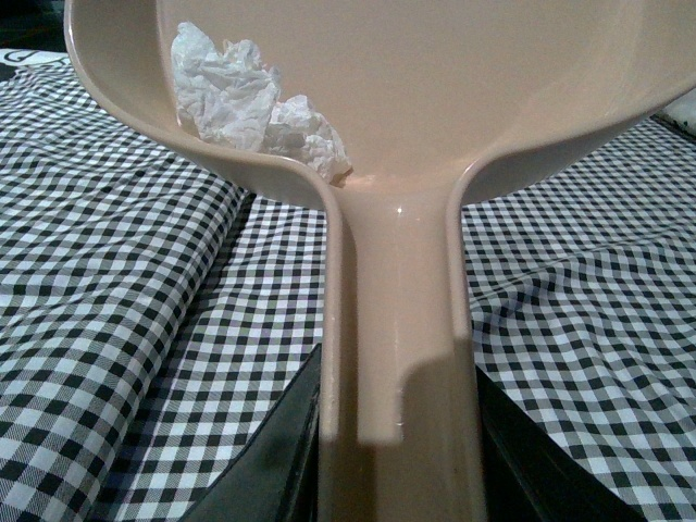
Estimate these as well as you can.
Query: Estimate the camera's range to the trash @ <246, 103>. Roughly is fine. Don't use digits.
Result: Six inches.
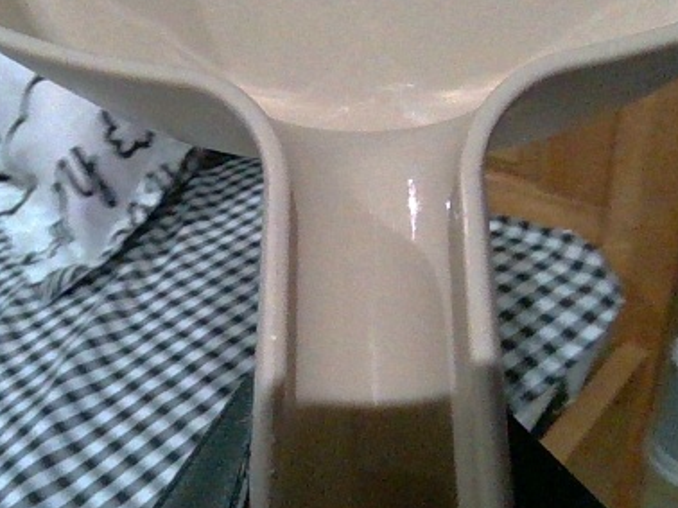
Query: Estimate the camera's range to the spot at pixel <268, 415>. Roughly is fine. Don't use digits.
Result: Three inches.
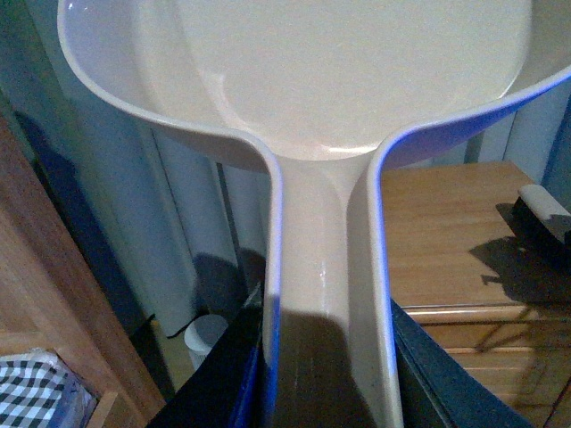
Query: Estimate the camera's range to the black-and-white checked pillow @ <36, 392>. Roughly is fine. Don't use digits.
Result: Eighteen inches.
